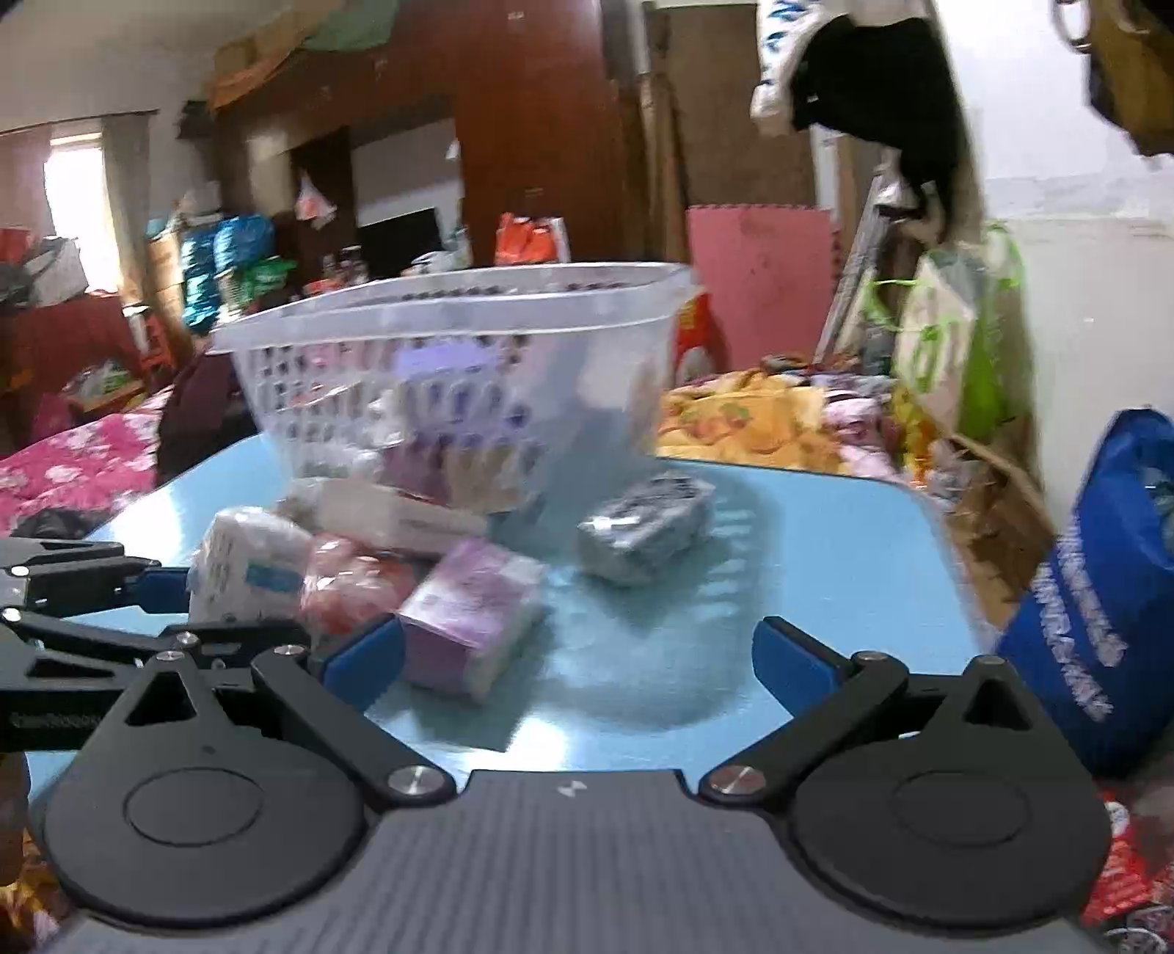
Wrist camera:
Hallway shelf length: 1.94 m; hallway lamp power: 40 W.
- Do you think the purple box at 469,616 or the grey packet at 646,529 is closer to the camera?
- The closer one is the purple box.
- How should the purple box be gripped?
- Gently by its sides, without crushing it.
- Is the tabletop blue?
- Yes, the tabletop is light blue.
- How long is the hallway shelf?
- 1.94 m
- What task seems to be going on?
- Small packaged items seem to be getting moved between the table and a plastic basket.
- Does the grey packet at 646,529 measure less than 5 centimetres from side to side? (yes/no)
- Yes
- The grey packet at 646,529 to the purple box at 469,616, how far? I need it in cm. A rough figure will do.
- 9 centimetres or so.
